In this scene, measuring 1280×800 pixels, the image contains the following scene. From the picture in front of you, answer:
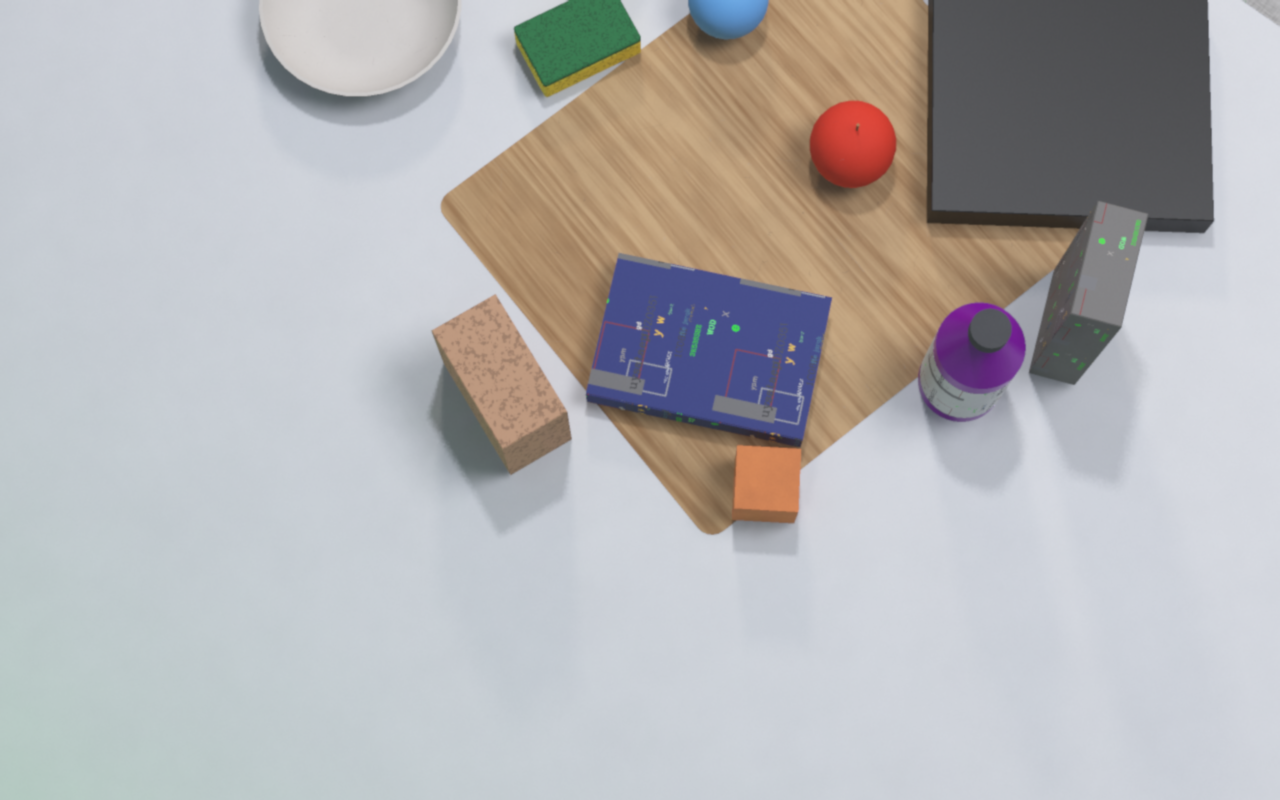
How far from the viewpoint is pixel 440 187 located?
5.532 ft

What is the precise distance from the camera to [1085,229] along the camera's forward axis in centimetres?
152.8

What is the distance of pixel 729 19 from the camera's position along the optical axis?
5.458 feet

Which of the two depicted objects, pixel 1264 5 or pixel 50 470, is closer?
pixel 50 470

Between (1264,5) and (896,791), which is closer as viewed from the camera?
(896,791)

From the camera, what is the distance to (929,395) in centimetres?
161.5

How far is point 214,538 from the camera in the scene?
63.67 inches

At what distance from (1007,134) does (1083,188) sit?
7.5 cm

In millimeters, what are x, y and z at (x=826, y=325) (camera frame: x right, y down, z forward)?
(148, -59, 1630)

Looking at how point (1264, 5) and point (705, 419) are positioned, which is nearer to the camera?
point (705, 419)

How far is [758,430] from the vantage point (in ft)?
5.283

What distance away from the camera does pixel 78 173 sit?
1.690 meters

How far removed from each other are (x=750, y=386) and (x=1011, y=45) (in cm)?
35.8

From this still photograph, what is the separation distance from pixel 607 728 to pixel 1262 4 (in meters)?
1.443

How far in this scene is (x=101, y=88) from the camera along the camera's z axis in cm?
170.8

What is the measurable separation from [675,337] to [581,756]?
1.099 feet

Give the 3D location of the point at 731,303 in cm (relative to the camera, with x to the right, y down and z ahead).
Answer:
(7.3, -7.7, 163.4)
